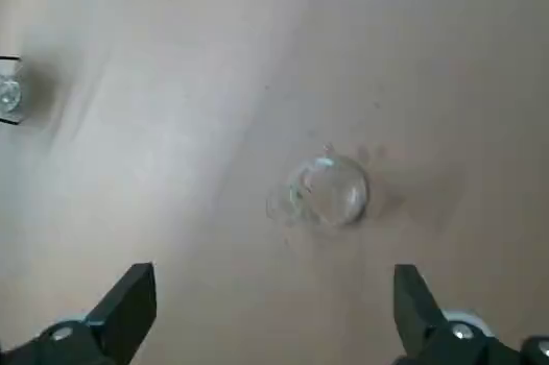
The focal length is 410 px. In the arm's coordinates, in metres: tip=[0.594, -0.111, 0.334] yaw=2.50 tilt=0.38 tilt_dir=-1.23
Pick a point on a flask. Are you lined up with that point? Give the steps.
Flask: at (327, 190)
Where the gripper would land: (385, 198)
Gap right in the picture ≈ -0.068 m
Gap up in the picture ≈ 0.009 m
Picture right, in the arm's axes = (cos(yaw), sin(yaw)) = (cos(2.50), sin(2.50)) = (-0.801, 0.598)
Picture up, in the arm's axes = (-sin(yaw), cos(yaw)) = (-0.598, -0.801)
Move = gap right × picture right + gap up × picture up = -0.068 × (-0.801, 0.598) + 0.009 × (-0.598, -0.801) = (0.049, -0.048) m
New position = tip + move = (0.594, -0.111) + (0.049, -0.048) = (0.643, -0.159) m
Length of the move = √(0.049² + (-0.048)²) = 0.069 m
Lined up (within 0.02 m)? 0.069 ≥ 0.02, so no
